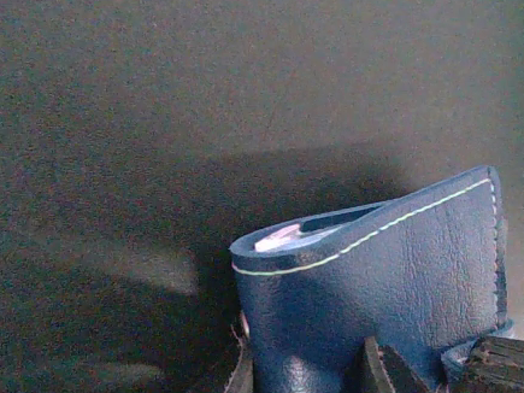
Tell the distance of the fingers tips to the navy card holder at (402, 262). Use cm. Round it. Write numbers in words.
Answer:
three centimetres
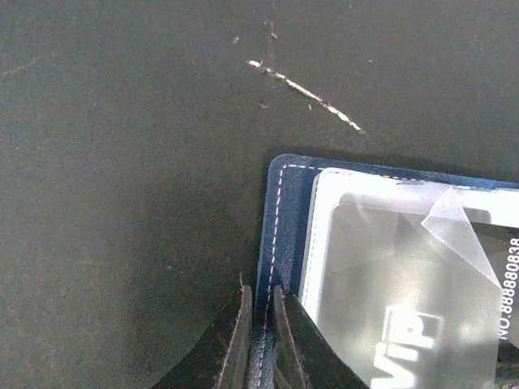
Tell the distance of the fingers tips to the pale card at (389, 276). Use cm. Round it. Write numbers in words.
Answer:
four centimetres
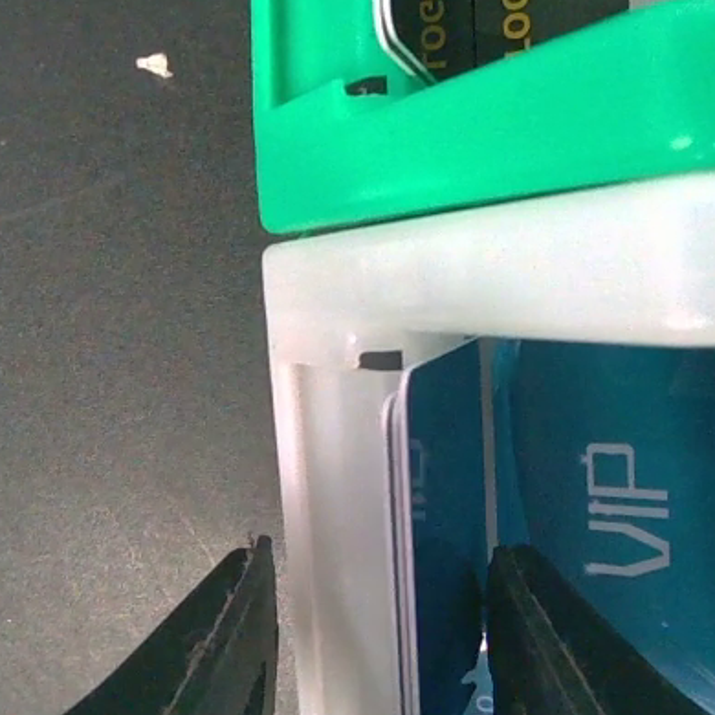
Tell the distance of the fingers tips to the white bin at (332, 497). Use cm. Round it. Write numbers in words.
Answer:
two centimetres
